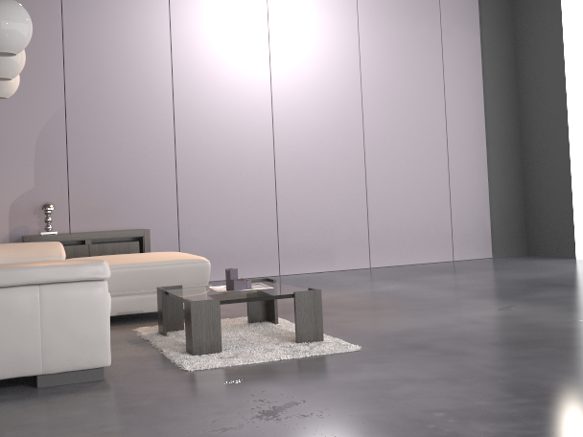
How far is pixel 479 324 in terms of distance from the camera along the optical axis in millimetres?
4853

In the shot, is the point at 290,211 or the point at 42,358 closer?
the point at 42,358

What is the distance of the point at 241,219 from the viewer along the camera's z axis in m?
8.45

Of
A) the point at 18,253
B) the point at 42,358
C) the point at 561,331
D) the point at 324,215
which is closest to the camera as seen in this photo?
the point at 42,358

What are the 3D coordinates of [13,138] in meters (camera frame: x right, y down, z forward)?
(-2.49, -0.72, 7.74)

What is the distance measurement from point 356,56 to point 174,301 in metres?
4.52

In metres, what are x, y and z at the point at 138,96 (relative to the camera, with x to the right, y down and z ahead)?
(-1.45, -1.16, 8.10)

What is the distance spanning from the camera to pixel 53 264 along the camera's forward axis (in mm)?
3805

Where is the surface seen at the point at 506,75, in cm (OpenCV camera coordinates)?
(245, -163, 949)

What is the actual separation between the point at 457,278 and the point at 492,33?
339 cm

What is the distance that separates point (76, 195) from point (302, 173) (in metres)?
2.23

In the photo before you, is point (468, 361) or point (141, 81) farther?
point (141, 81)

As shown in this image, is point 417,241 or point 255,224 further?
point 417,241

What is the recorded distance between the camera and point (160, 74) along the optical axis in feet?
26.8

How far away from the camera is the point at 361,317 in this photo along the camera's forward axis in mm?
5380

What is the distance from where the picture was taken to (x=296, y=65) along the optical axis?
8625 mm

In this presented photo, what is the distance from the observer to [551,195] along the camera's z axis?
908cm

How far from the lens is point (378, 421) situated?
2924 mm

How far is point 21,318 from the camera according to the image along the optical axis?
12.2 feet

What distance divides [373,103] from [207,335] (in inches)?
201

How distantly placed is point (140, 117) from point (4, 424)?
5.21m

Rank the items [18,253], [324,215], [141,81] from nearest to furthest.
[18,253] → [141,81] → [324,215]

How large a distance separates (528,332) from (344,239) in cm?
438
